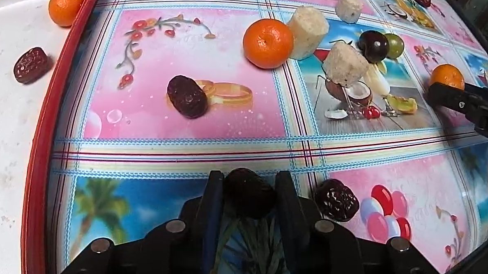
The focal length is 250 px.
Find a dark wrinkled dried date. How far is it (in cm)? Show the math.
Location: (187, 97)
Edge pixels: (171, 78), (202, 114)
Span in pixels = sqrt((202 - 171)^2 + (114 - 78)^2) = 48 px
Actual span: about 2.8 cm
Distance from the camera = focal length * actual span / span in pixels = 250 * 2.8 / 48 = 14.6 cm
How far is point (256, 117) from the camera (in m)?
0.156
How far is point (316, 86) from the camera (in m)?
0.179
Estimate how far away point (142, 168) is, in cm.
12.7
